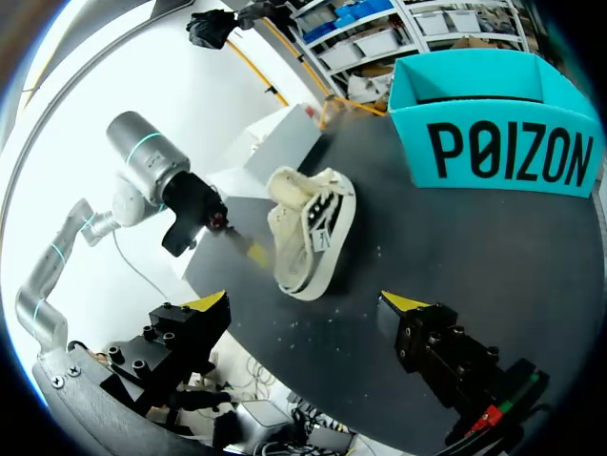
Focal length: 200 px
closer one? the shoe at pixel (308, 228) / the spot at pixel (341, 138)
the shoe at pixel (308, 228)
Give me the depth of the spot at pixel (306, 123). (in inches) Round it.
23 inches
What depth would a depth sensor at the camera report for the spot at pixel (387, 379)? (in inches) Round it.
7 inches
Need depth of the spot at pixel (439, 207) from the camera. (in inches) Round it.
10 inches
